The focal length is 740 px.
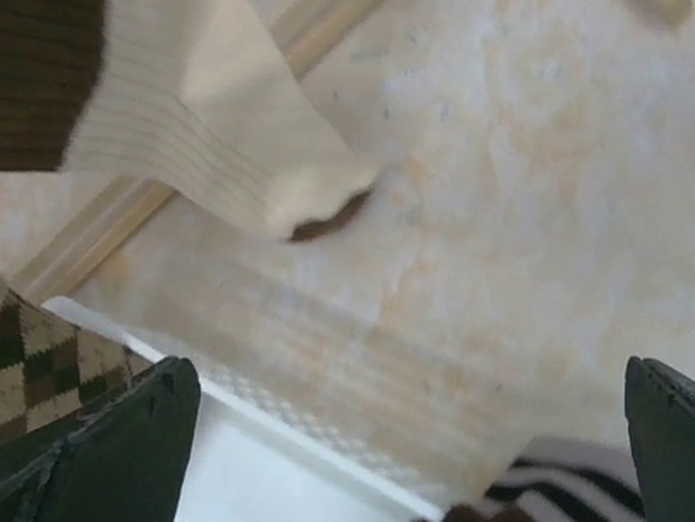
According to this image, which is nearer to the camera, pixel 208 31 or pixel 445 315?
pixel 208 31

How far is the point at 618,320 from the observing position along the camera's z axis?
32.3 centimetres

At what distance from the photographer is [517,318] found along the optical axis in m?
0.346

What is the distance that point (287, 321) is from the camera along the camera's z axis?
408mm

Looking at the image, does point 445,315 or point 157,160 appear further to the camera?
point 445,315

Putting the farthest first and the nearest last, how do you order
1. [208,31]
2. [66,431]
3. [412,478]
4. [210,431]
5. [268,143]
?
[210,431]
[412,478]
[268,143]
[208,31]
[66,431]

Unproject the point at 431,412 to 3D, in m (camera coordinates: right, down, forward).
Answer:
(0.041, 0.074, 0.357)

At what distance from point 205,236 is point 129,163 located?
0.164 metres

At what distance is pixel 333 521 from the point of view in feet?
1.205

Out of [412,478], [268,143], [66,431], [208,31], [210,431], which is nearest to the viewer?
[66,431]

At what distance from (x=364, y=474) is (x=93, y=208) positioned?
0.886 ft

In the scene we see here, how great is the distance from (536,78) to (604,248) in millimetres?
95

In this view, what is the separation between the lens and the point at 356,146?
1.350ft

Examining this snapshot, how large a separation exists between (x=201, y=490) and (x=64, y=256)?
0.174m

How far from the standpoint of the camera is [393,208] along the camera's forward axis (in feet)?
1.285

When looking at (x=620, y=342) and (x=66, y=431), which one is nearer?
(x=66, y=431)

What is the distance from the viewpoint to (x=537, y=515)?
9.68 inches

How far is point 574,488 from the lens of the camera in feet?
0.846

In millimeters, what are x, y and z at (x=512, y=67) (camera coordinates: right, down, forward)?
(85, -98, 376)

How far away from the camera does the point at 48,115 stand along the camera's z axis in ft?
0.810

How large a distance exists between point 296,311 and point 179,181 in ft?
0.394

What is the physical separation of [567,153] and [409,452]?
16.4cm

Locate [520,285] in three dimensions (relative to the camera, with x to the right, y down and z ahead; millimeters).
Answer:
(83, 12, 349)
